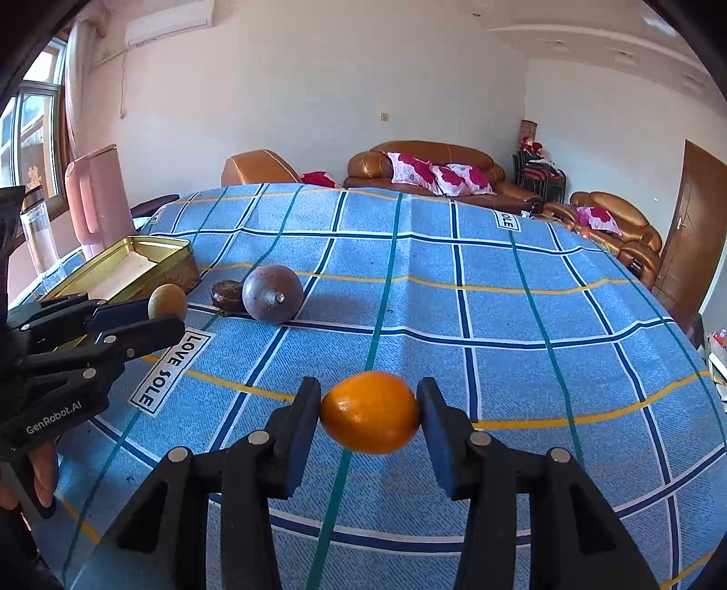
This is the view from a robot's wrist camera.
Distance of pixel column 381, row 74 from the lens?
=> Approximately 202.0 cm
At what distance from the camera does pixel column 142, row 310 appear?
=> Approximately 13.3 cm
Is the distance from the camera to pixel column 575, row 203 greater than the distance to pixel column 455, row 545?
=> Yes
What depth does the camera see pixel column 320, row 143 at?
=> Approximately 224.3 cm
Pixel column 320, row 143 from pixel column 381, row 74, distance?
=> Approximately 100.4 cm
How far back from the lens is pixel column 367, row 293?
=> Approximately 27.1 cm
